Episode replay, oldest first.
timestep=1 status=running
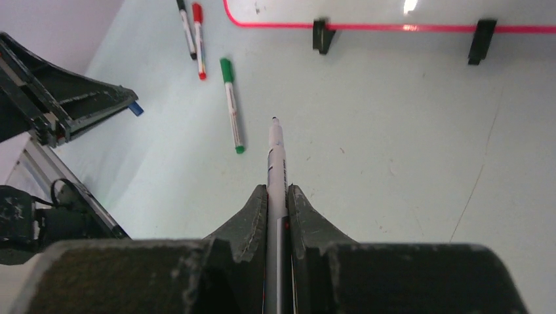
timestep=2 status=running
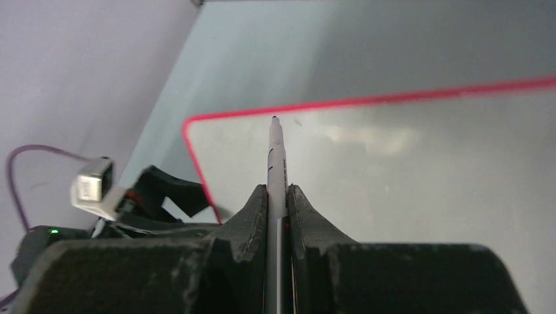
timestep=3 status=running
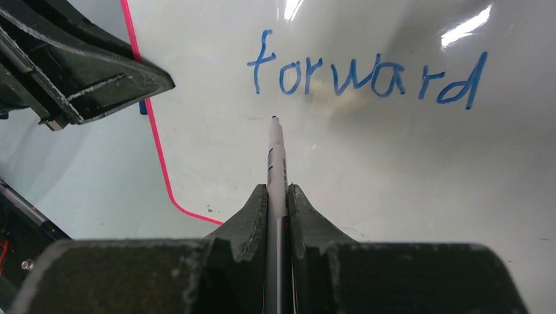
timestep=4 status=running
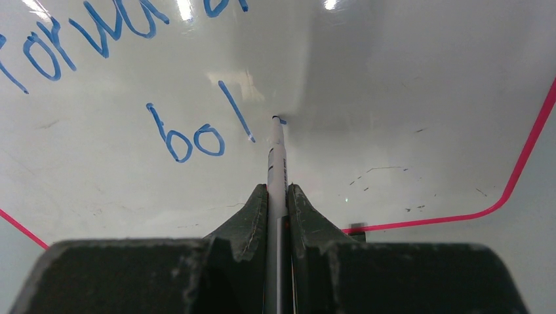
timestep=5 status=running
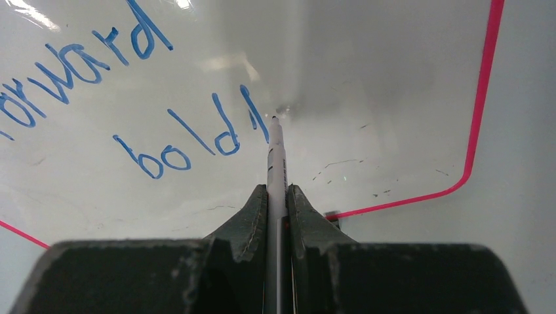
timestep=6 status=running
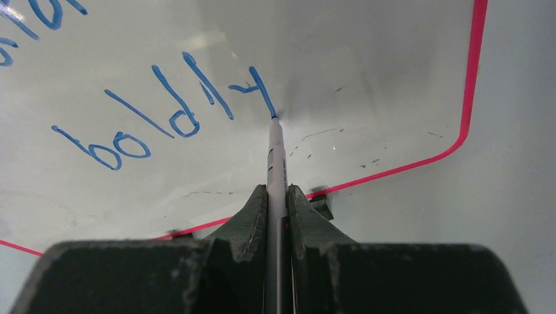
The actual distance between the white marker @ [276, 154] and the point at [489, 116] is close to 15.3 centimetres.
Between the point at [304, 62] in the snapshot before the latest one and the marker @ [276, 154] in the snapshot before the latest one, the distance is 5.8 centimetres.
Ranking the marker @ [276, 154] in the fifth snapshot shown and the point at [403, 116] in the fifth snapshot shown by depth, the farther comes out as the point at [403, 116] in the fifth snapshot shown.
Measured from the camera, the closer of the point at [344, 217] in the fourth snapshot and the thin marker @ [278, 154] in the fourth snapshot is the thin marker @ [278, 154] in the fourth snapshot.
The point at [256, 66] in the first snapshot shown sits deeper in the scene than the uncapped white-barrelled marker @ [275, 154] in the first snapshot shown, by 21.9 centimetres.
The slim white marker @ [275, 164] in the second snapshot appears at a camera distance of 13.9 centimetres.
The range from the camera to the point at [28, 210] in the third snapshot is 39.3 centimetres.
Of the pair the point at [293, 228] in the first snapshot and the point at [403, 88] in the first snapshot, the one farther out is the point at [403, 88] in the first snapshot.
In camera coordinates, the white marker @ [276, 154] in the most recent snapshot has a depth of 14.7 centimetres.
